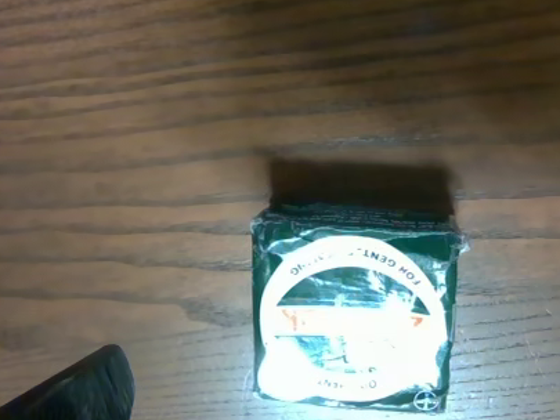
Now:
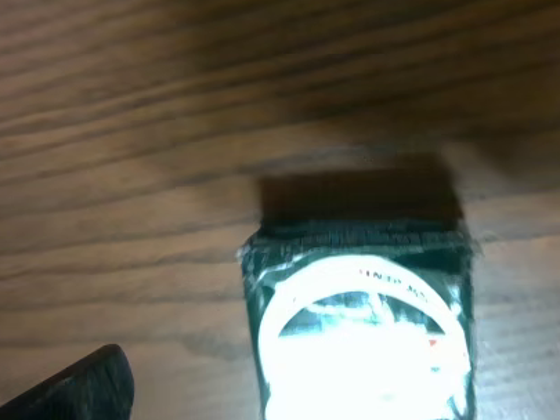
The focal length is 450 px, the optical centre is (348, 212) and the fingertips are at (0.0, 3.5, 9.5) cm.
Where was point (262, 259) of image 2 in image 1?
[272, 230]
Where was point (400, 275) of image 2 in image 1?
[395, 257]
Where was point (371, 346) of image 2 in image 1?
[362, 319]
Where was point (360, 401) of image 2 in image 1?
[346, 368]
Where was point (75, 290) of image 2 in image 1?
[86, 248]
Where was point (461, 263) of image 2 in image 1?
[450, 250]
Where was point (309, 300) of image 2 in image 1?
[310, 272]
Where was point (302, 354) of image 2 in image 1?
[298, 321]
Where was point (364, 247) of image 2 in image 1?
[365, 229]
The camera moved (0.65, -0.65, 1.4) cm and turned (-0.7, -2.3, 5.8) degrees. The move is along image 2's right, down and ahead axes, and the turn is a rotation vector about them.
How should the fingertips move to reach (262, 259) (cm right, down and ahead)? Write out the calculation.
Same point in image 1: (272, 230)
Lens distortion: small
Without the rotation = (272, 230) rotated by (0.7, 2.3, -5.8) degrees = (292, 231)
Shift in x = 292 − 262 = 30 px
Pixels from centre = 292 − 348 = -56 px
Depth = (focal length × move right − pixels from centre × move ahead) ÷ shift = (450 × 0.65 − (-56) × 1.4) ÷ 30 = (292.5 − (-78.4)) ÷ 30 = 370.9 ÷ 30 = 12.4 cm
Right of the camera = (x − centre x) × depth ÷ focal length = (262 − 348) × 12.4 ÷ 450 = -2.4 cm
Down from the camera = (y − centre y) × depth ÷ focal length = (259 − 212) × 12.4 ÷ 450 = 1.3 cm
Offset = (right, down, depth) − fingertips = (-2.4, 1.3, 12.4) − (0.0, 3.5, 9.5) = (-2.4, -2.2, 2.9) cm
Would closing now pinch that exact spot? no
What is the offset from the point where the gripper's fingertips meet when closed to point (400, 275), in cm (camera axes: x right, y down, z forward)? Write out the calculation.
Same point in image 1: (395, 257)
Lens distortion: small
Without the rotation = (395, 257) rotated by (0.7, 2.3, -5.8) degrees = (417, 246)
Shift in y = 246 − 275 = -29 px
Pixels from centre = 246 − 212 = 34 px
Depth = (focal length × move down − pixels from centre × move ahead) ÷ shift = (450 × (-0.65) − 34 × 1.4) ÷ (-29) = (-292.5 − 47.6) ÷ (-29) = -340.1 ÷ (-29) = 11.7 cm
Right of the camera = (x − centre x) × depth ÷ focal length = (400 − 348) × 11.7 ÷ 450 = 1.4 cm
Down from the camera = (y − centre y) × depth ÷ focal length = (275 − 212) × 11.7 ÷ 450 = 1.6 cm
Offset = (right, down, depth) − fingertips = (1.4, 1.6, 11.7) − (0.0, 3.5, 9.5) = (1.4, -1.9, 2.2) cm
Would closing now pinch that exact spot? no
